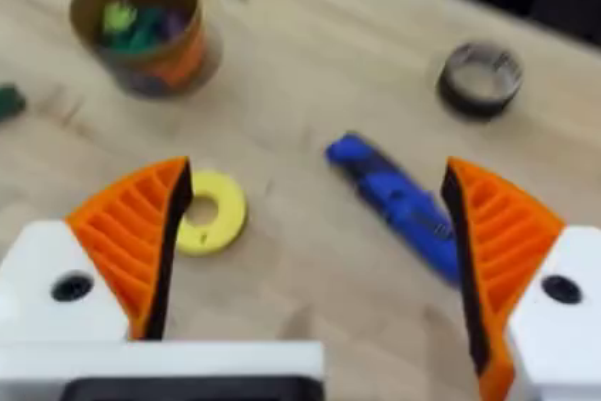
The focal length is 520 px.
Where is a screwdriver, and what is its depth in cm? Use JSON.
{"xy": [396, 201], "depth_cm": 51.1}
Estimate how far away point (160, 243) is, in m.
0.142
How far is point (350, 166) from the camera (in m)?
0.540
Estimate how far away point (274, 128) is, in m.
0.594
